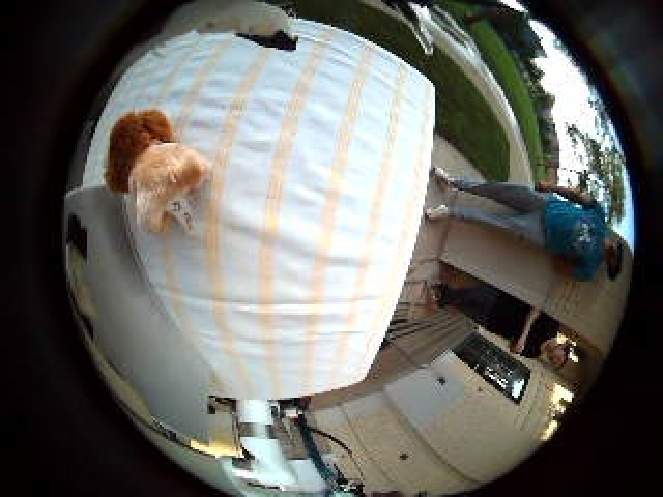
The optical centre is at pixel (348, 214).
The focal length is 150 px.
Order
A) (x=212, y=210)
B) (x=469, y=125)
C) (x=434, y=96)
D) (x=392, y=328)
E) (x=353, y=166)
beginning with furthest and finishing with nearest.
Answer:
(x=469, y=125), (x=392, y=328), (x=434, y=96), (x=353, y=166), (x=212, y=210)

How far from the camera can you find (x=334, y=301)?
21.1 centimetres

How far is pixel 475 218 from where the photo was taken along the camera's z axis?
1004 mm

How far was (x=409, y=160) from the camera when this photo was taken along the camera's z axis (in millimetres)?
211

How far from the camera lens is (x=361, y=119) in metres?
0.169

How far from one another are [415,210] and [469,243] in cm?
144.0

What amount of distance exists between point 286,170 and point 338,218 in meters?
0.080

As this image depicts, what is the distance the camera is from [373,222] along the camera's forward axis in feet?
0.685

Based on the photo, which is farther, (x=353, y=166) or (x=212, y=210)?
(x=353, y=166)

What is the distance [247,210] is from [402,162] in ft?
0.684

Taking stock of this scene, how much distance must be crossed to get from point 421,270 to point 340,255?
58.44 inches

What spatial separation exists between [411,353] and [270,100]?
23.82 inches

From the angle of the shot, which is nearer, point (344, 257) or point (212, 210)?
point (212, 210)

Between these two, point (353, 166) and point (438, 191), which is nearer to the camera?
point (353, 166)

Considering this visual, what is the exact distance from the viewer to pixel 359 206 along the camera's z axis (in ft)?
0.639

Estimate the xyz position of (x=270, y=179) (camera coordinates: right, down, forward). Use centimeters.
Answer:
(-7.8, -5.0, 14.7)

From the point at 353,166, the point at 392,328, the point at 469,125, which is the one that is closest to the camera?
the point at 353,166

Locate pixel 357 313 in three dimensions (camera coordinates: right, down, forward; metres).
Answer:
(0.018, 0.139, 0.235)

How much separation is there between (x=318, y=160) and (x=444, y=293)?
1832mm

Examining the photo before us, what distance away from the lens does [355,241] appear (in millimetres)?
203

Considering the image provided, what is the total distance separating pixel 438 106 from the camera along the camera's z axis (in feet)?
3.531

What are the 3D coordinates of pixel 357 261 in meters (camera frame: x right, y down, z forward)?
(0.015, 0.047, 0.212)

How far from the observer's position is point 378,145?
0.186 meters
